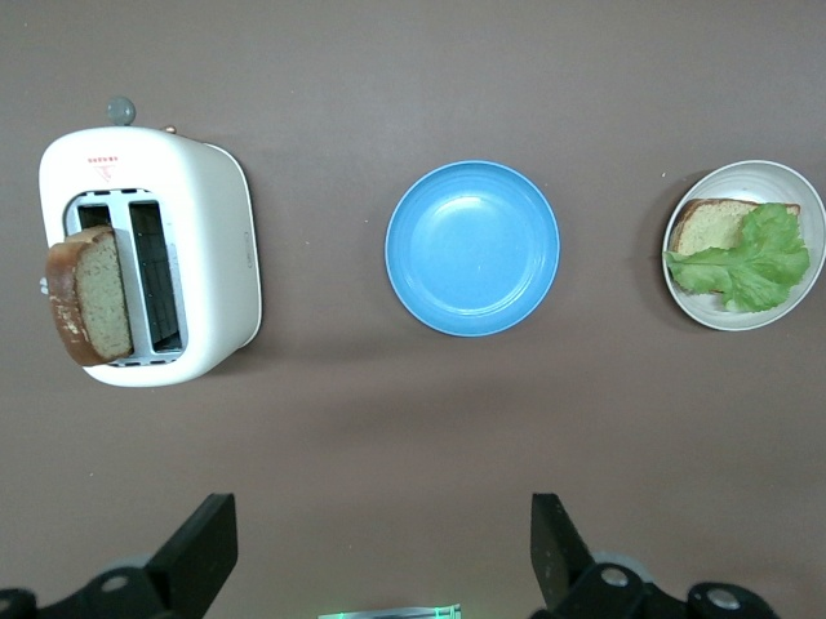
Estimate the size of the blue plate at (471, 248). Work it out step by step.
Physical size ≈ 19.8 cm
Opposite edges: (472, 161), (472, 335)
Size in pixels = 335 - 161 = 174 px
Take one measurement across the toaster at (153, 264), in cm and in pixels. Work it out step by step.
Physical size ≈ 21.5 cm
Opposite edges: (137, 128), (167, 383)
Size in pixels = sqrt((167 - 137)^2 + (383 - 128)^2) = 257 px
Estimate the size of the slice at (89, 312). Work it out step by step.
Physical size ≈ 10.2 cm
Opposite edges: (76, 233), (98, 363)
Size in pixels = sqrt((98 - 76)^2 + (363 - 233)^2) = 132 px
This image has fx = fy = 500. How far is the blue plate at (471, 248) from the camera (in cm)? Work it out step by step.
Depth = focal length * physical size / size in pixels = 500 * 19.8 / 174 = 56.9 cm
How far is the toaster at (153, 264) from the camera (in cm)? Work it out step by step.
Depth = focal length * physical size / size in pixels = 500 * 21.5 / 257 = 41.8 cm
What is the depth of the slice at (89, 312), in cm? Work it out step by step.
Depth = focal length * physical size / size in pixels = 500 * 10.2 / 132 = 38.6 cm
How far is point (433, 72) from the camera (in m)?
0.551
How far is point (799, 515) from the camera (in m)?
0.677
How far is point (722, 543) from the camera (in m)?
0.681
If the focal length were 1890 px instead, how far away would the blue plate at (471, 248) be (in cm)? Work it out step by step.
Depth = focal length * physical size / size in pixels = 1890 * 19.8 / 174 = 215.1 cm
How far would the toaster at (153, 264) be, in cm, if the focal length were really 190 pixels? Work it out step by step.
Depth = focal length * physical size / size in pixels = 190 * 21.5 / 257 = 15.9 cm
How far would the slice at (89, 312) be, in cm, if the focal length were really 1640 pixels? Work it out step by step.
Depth = focal length * physical size / size in pixels = 1640 * 10.2 / 132 = 126.7 cm
